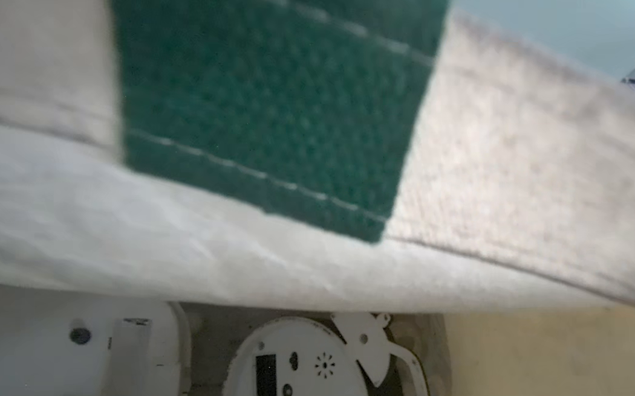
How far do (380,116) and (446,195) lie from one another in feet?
0.05

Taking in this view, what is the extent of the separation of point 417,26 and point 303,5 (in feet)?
0.04

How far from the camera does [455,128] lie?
0.05 m

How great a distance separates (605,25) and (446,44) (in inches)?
8.93

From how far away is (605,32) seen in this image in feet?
0.70

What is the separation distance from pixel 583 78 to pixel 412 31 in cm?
2.3

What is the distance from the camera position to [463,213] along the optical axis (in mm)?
58

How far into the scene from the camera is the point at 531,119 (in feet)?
0.17

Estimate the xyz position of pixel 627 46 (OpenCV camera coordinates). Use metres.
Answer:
(0.182, -0.084, 0.221)

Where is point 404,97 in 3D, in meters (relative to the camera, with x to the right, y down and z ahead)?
(0.011, -0.012, 0.053)

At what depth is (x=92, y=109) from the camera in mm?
69

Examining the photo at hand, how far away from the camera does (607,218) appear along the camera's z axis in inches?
2.11

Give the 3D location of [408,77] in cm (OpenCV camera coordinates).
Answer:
(1.2, -1.4, 5.2)

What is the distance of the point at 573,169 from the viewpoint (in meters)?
0.05

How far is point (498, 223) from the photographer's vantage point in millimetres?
58

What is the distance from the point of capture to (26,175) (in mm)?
78
